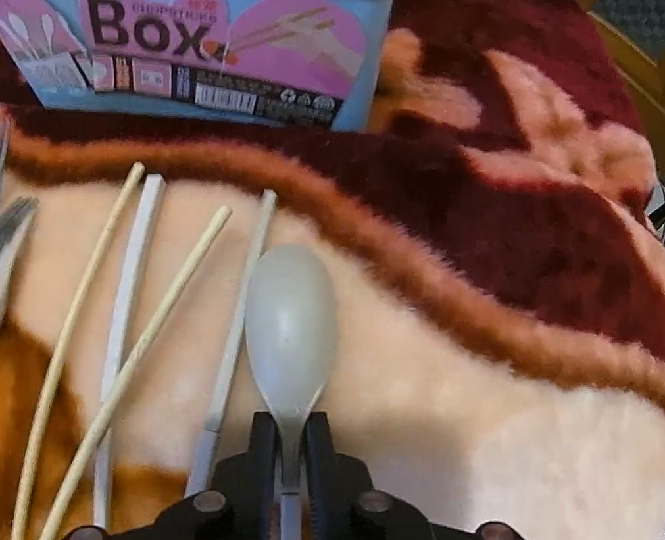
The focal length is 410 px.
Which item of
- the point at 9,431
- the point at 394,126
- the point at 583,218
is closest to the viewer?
the point at 9,431

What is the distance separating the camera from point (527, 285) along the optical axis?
0.148m

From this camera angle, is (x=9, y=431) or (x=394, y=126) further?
(x=394, y=126)

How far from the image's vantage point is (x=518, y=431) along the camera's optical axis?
0.126m

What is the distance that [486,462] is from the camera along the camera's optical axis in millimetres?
121

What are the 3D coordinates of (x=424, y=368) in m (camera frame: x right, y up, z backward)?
(0.032, -0.033, -0.132)

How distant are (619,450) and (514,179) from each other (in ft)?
0.409

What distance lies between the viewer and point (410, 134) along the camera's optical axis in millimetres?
193

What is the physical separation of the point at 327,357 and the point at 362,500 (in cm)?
5.3

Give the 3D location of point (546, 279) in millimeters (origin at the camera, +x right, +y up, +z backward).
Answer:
(88, -1, -150)

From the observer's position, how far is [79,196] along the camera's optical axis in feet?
0.484

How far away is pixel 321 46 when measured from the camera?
132 mm

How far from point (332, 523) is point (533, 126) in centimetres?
21.4

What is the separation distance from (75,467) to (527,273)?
0.181 metres

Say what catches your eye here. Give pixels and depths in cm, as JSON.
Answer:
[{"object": "box", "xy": [193, 4], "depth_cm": 11.5}, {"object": "spoon", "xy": [290, 320], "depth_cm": 12.0}, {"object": "tabletop", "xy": [516, 425], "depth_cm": 12.7}]

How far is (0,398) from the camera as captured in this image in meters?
0.112

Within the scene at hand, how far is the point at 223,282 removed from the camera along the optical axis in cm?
13.8

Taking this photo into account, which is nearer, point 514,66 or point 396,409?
point 396,409
